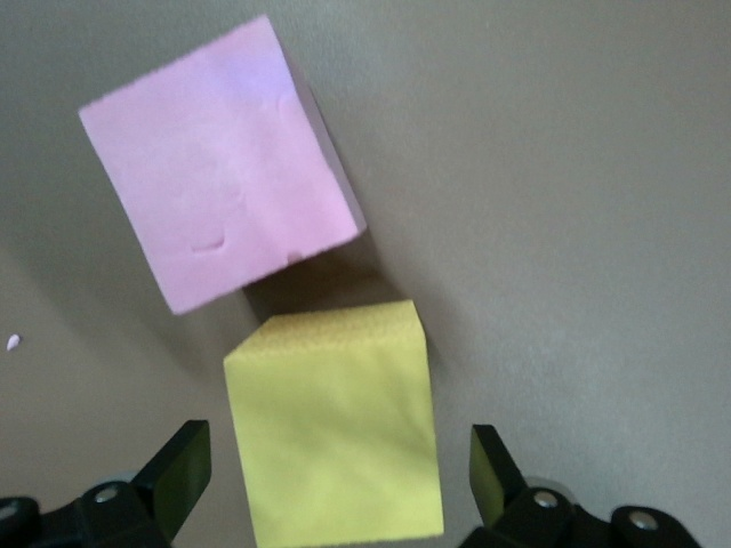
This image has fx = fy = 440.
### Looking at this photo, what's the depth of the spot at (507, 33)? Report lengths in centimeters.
16.8

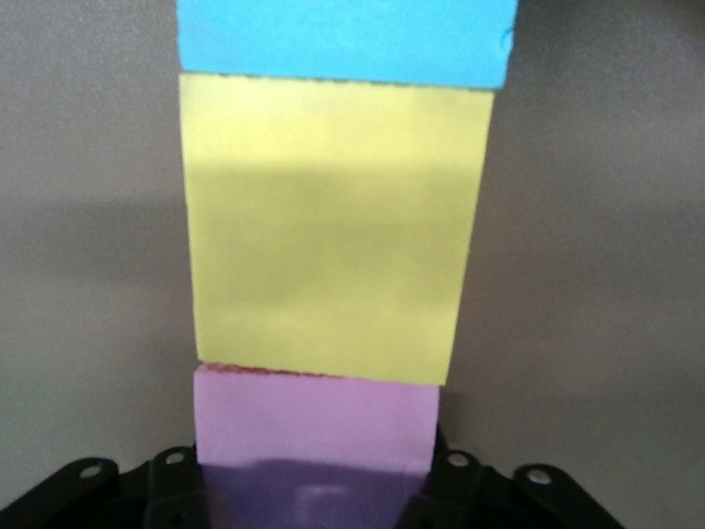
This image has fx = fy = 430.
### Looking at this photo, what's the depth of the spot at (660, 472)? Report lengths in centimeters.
16.2

